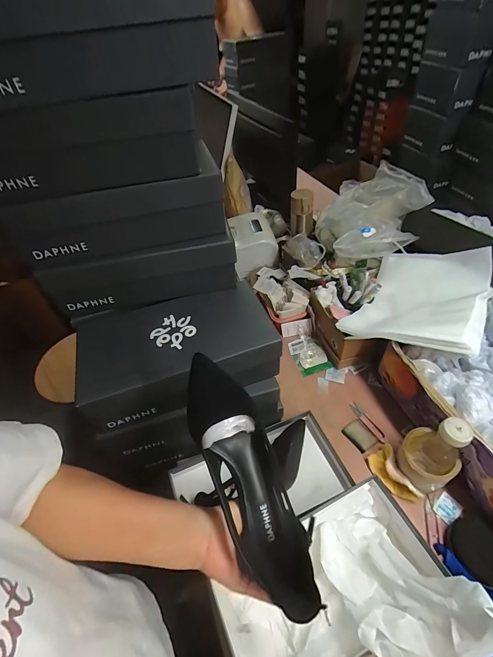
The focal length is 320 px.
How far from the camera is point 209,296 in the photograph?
1.837 feet

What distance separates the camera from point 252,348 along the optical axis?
1.525ft

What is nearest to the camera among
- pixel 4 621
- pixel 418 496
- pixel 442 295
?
pixel 4 621

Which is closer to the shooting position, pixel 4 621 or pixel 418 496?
pixel 4 621

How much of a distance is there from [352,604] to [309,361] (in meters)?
0.452

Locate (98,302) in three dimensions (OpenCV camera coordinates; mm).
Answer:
(-244, -42, 520)

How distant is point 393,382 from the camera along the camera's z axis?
0.661 meters

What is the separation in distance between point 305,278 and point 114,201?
1.720 feet

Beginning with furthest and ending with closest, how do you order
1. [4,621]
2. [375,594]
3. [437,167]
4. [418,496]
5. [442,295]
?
[437,167] → [442,295] → [418,496] → [375,594] → [4,621]

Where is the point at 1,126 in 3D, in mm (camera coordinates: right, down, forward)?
(-275, -227, 354)

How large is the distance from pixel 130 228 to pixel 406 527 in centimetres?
60.7

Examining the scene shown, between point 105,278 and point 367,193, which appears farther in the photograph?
point 367,193

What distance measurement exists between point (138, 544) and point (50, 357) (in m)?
0.800

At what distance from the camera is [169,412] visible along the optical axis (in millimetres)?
501

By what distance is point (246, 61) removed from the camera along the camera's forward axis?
1.668 m

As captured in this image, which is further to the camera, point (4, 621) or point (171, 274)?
point (171, 274)

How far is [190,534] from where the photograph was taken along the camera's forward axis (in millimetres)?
330

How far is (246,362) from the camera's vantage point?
0.473 metres

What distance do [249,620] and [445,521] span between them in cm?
35.4

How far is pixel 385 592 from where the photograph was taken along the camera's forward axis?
0.429m

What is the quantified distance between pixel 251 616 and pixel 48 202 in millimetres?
631

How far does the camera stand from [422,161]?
0.936m

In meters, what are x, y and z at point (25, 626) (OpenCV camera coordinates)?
(-0.134, 0.181, 0.192)
